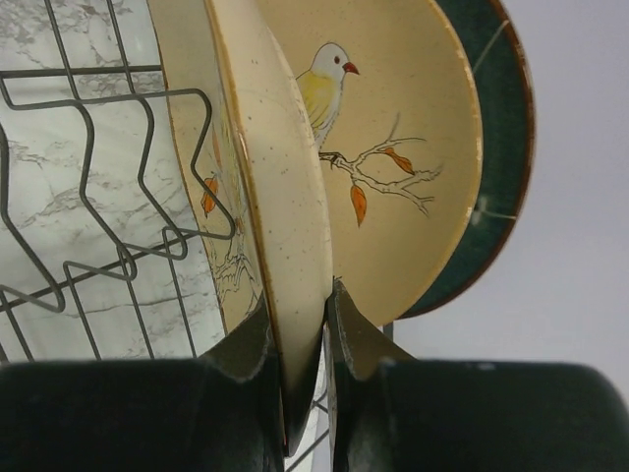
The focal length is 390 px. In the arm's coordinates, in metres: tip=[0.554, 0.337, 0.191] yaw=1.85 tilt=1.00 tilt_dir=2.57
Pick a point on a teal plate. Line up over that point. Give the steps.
Teal plate: at (482, 22)
Where the gripper would land: (116, 225)
Error right in the image ~ 0.059 m
Error up in the image ~ 0.100 m
Image right, in the arm's axes = (cos(yaw), sin(yaw)) = (cos(1.85), sin(1.85)) = (-0.276, 0.961)
Image up, in the arm's axes = (-sin(yaw), cos(yaw)) = (-0.961, -0.276)
Move = error right * image right + error up * image up = 0.059 * (-0.276, 0.961) + 0.100 * (-0.961, -0.276) = (-0.112, 0.029) m
Goal = tip + move = (0.554, 0.337) + (-0.112, 0.029) = (0.442, 0.366) m
Length of the move = sqrt((-0.112)**2 + 0.029**2) = 0.116 m
Lined up before moving (within 0.02 m)? 0.116 >= 0.02, so no
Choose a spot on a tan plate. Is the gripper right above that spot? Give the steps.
Tan plate: at (403, 143)
Where the gripper would land: (116, 225)
Error right in the image ~ 0.048 m
Error up in the image ~ 0.055 m
Image right, in the arm's axes = (cos(yaw), sin(yaw)) = (cos(1.85), sin(1.85)) = (-0.276, 0.961)
Image up, in the arm's axes = (-sin(yaw), cos(yaw)) = (-0.961, -0.276)
Move = error right * image right + error up * image up = 0.048 * (-0.276, 0.961) + 0.055 * (-0.961, -0.276) = (-0.066, 0.031) m
Goal = tip + move = (0.554, 0.337) + (-0.066, 0.031) = (0.488, 0.368) m
Length of the move = sqrt((-0.066)**2 + 0.031**2) = 0.073 m
Lined up (within 0.02 m)? 0.073 >= 0.02, so no
